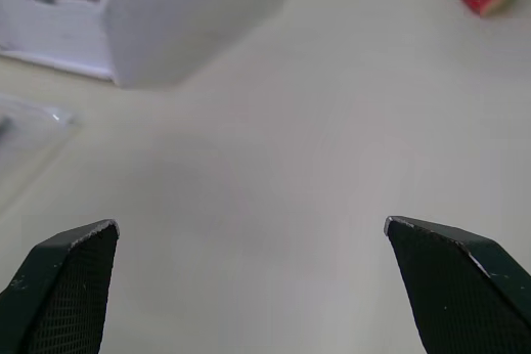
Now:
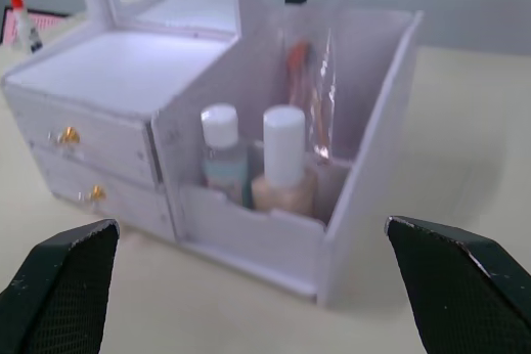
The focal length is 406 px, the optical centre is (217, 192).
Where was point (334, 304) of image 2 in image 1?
[130, 84]
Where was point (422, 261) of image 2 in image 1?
on the gripper
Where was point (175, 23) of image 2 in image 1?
out of view
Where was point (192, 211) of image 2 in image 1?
[3, 14]
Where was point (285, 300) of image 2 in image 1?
[91, 86]
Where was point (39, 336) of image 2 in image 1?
on the gripper
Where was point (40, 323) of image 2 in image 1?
on the gripper
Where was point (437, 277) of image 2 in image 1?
on the gripper
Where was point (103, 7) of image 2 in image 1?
out of view
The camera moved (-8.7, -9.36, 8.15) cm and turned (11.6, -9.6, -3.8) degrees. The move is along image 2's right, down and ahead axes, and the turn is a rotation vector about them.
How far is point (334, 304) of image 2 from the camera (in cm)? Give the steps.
Match in image 1: (130, 84)
Lens distortion: small
With the camera's turn undone = (130, 84) rotated by (-11.6, 9.6, 3.8) degrees = (205, 167)
Parallax in y = 167 - 304 = -137 px
Pixels from centre = 167 - 192 = -25 px
Depth = (focal length * move down - pixels from centre * move ahead) / parallax = (406 * (-9.36) - (-25) * 8.15) / (-137) = (-3800.16 - (-203.75)) / (-137) = -3596.41 / (-137) = 26.3 cm
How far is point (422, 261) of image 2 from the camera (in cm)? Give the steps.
Match in image 1: it moves with the camera, so can't triangulate
Depth ≈ 8.7 cm
